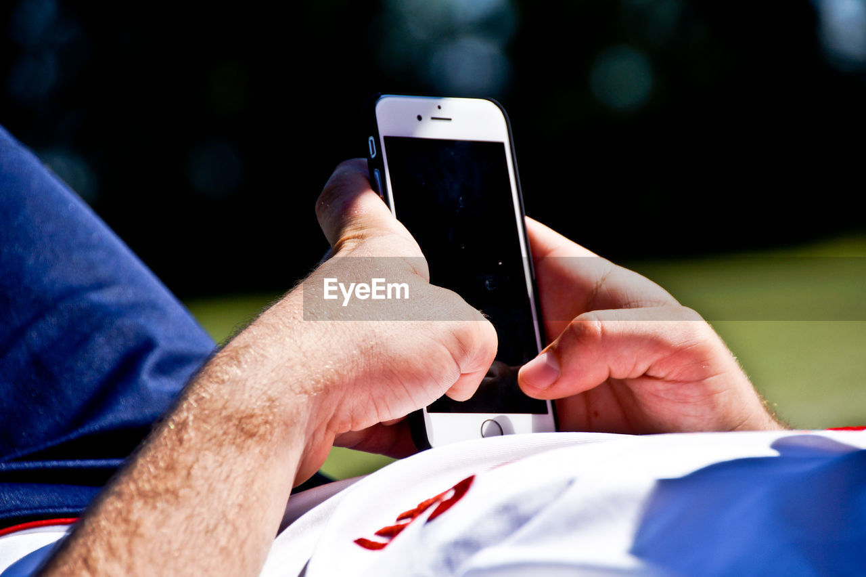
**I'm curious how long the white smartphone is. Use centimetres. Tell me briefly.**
Estimated 13.2 cm.

